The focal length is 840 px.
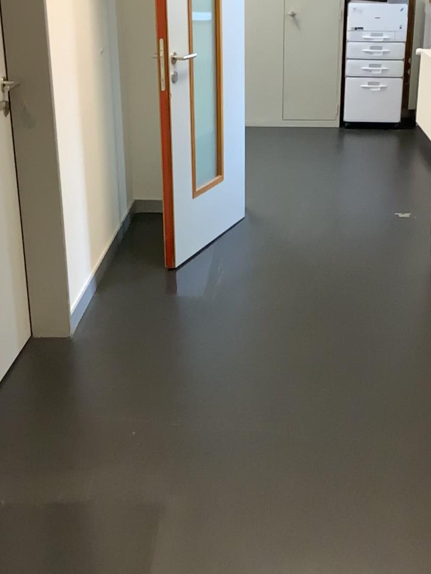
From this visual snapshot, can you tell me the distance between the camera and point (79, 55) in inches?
144

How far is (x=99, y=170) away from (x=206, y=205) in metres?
0.58

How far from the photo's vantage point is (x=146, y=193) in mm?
4570

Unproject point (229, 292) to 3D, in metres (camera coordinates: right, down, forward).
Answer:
(0.07, 0.03, 3.80)

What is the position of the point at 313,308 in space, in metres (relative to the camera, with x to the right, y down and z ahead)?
(0.42, 0.09, 3.61)

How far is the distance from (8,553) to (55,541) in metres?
0.12

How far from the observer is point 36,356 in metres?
3.27

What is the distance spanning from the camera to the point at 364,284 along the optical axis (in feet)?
12.6

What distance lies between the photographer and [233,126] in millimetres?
4627

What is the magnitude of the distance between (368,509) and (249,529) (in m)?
0.34

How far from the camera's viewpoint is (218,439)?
2719mm

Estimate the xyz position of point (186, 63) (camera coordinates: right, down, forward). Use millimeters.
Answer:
(-138, -1057, 3946)

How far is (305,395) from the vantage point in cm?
295

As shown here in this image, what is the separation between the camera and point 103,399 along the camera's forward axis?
9.73 ft

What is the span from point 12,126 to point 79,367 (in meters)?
0.91

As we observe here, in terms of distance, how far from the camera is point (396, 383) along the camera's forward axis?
118 inches
